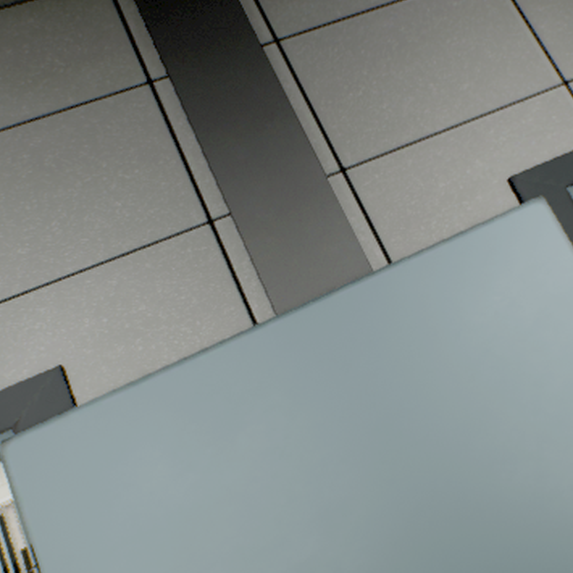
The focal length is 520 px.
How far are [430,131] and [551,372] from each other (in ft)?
2.67

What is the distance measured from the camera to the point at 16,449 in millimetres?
1259

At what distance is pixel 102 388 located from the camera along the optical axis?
1.39 metres

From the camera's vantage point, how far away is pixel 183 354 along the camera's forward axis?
55.3 inches

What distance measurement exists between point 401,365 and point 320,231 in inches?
18.2

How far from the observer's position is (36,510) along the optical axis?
4.01 ft

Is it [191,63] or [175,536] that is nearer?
[175,536]

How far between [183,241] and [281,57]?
671mm

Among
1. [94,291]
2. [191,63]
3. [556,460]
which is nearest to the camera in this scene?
[556,460]

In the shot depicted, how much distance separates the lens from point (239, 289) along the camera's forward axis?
1448 millimetres

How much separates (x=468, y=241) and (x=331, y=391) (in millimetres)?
507

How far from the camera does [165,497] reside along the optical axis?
3.93 feet

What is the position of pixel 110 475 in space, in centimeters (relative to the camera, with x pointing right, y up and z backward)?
(-39, -43, -122)

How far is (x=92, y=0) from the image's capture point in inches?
66.9

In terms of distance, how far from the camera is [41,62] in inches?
64.7

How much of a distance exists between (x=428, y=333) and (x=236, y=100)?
902 millimetres

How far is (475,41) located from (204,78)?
888mm

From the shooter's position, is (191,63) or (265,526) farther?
(191,63)

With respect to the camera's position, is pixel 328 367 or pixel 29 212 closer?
pixel 328 367

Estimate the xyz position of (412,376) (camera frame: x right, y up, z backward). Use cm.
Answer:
(30, -22, -120)

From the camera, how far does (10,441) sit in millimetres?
1264

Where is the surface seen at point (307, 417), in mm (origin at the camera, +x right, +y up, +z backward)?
(56, -305, -1205)

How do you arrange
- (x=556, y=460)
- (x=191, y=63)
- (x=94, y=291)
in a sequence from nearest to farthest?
(x=556, y=460) < (x=94, y=291) < (x=191, y=63)
